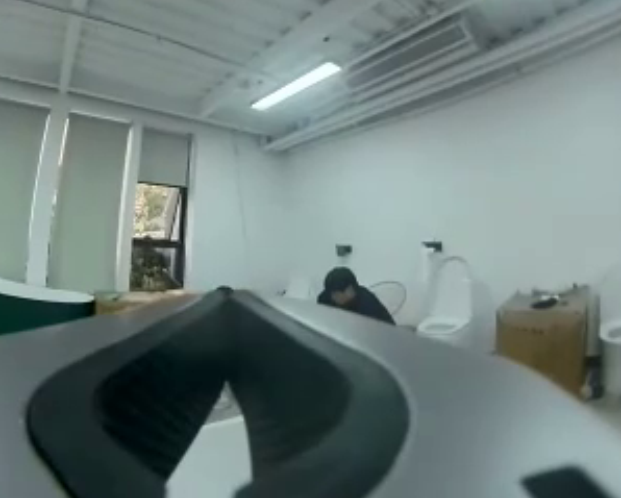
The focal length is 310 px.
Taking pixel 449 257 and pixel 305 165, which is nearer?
pixel 449 257

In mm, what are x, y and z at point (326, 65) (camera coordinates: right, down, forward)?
(196, -1487, 2342)

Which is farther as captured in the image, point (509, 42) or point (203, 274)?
point (203, 274)

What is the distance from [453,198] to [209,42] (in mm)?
2831

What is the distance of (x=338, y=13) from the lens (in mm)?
1881

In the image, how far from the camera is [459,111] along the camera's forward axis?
2979 mm

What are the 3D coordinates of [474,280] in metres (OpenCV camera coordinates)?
(1.566, 0.355, 3.123)

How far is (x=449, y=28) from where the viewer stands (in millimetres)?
2088

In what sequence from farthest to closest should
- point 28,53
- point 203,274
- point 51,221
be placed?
point 203,274 > point 51,221 > point 28,53

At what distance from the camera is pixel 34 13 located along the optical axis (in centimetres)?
138.7

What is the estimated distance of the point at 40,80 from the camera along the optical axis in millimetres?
2173

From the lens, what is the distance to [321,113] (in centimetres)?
388.4

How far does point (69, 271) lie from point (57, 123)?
1.733 metres

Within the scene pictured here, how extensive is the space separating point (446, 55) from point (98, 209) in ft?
12.939

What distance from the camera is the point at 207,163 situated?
397.5cm

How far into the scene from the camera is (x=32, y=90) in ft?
7.526

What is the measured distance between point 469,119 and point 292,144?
2.343 meters

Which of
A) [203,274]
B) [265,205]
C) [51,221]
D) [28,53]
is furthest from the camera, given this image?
[265,205]

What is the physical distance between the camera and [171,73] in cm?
278.4

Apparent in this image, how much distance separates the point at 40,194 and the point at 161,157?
1.633 m

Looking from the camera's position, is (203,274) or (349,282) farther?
(203,274)

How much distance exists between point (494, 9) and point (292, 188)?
344.5cm

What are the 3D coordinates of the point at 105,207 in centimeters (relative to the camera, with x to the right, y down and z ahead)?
(-234.9, -36.2, 313.9)
